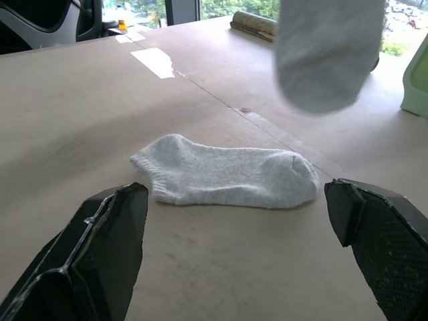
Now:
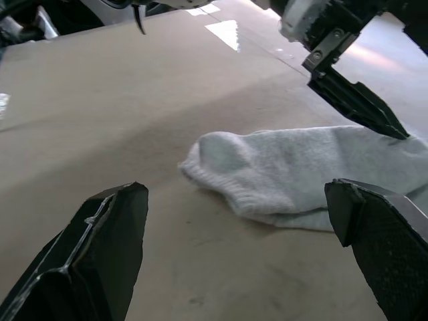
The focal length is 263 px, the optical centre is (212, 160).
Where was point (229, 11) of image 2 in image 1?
[154, 40]
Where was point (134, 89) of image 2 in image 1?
[62, 108]
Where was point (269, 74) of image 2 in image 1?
[183, 93]
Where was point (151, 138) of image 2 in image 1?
[77, 147]
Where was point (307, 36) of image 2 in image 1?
moved
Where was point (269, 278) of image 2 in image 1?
[167, 240]
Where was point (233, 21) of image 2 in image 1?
[156, 49]
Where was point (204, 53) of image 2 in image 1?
[128, 76]
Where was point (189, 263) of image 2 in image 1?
hidden
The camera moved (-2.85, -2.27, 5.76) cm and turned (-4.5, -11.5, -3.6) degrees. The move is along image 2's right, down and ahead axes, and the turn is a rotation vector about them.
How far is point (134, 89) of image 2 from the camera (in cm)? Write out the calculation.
Same point in image 1: (62, 108)
Lens distortion: small
Corrected for the turn = (62, 108) rotated by (4.5, 11.5, 3.6) degrees = (127, 84)
Shift in x = 127 - 134 = -7 px, too small to triangulate
Depth ≈ 31.5 cm
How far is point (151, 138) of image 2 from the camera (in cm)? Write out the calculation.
Same point in image 1: (77, 147)
Lens distortion: small
Corrected for the turn = (77, 147) rotated by (4.5, 11.5, 3.6) degrees = (139, 122)
Shift in y = 122 - 138 = -16 px
Pixels from centre = 122 - 160 = -38 px
Depth = (focal length · move down - pixels from centre · move ahead) / shift = (263 · (-2.27) - (-38) · 5.76) / (-16) = (-597.01 - (-218.88)) / (-16) = -378.13 / (-16) = 23.6 cm
